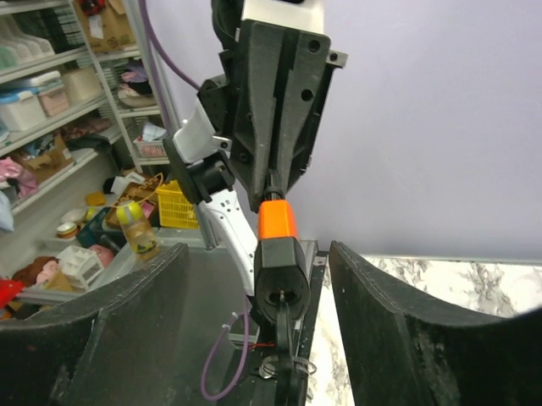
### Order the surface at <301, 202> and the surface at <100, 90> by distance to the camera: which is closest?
The surface at <301, 202>

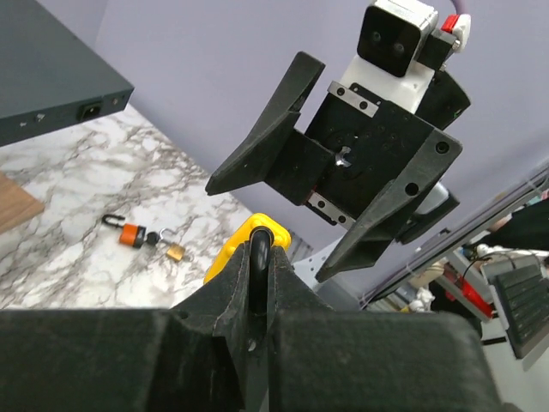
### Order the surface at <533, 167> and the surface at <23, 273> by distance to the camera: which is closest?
The surface at <23, 273>

